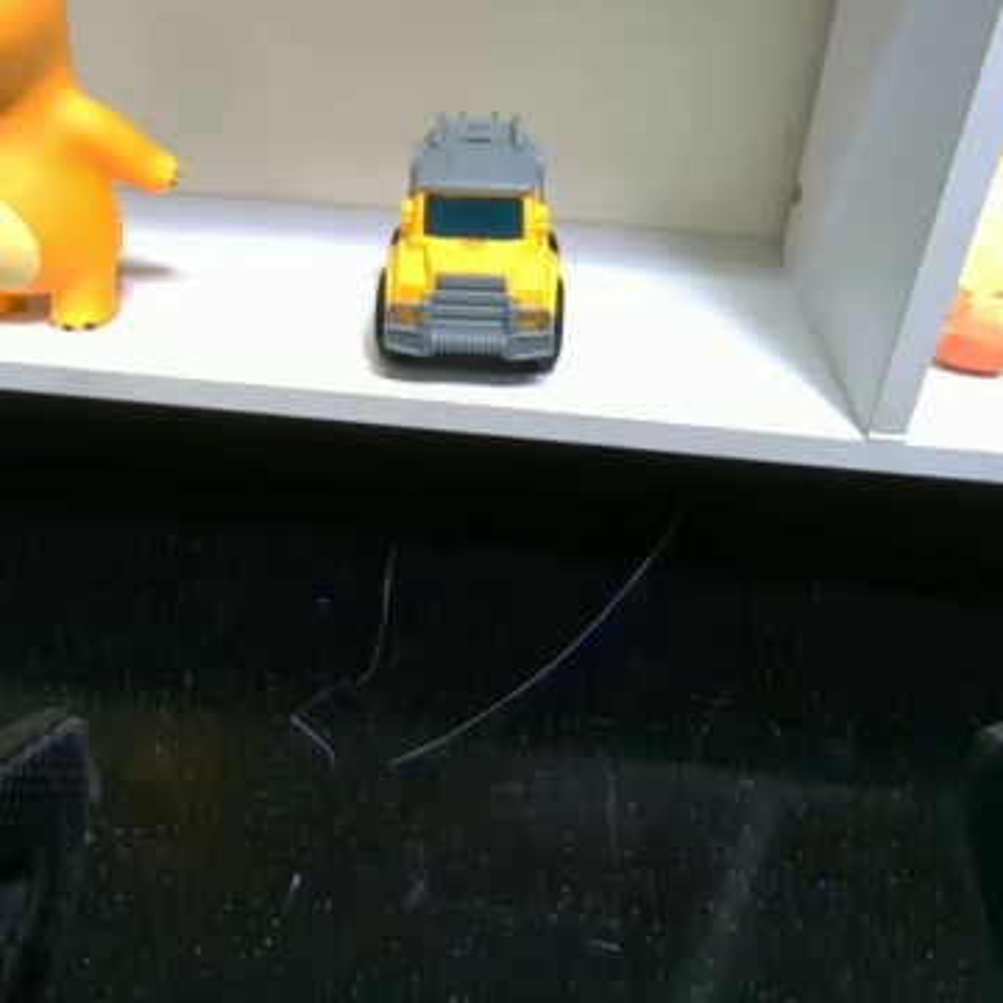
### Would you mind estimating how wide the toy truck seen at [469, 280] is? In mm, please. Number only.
53

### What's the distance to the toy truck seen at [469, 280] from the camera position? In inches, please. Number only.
11.3

